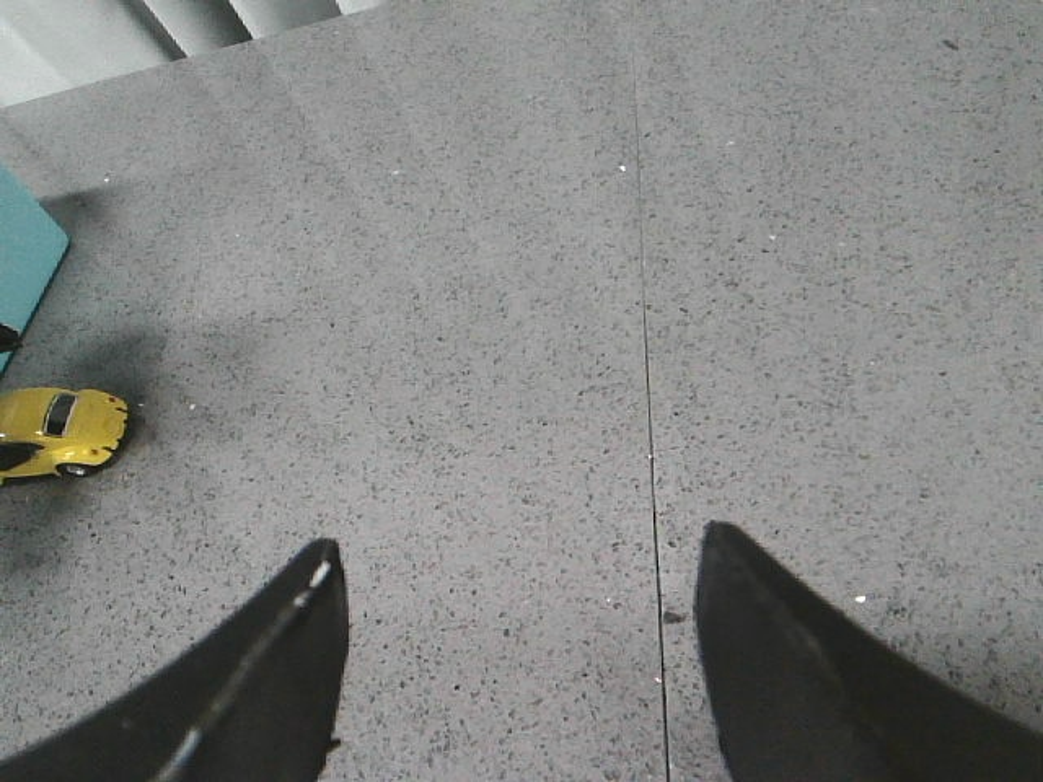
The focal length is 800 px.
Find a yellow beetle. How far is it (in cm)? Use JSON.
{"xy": [56, 430], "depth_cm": 42.8}
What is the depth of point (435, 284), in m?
0.448
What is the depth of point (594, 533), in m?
0.339
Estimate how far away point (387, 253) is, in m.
0.474
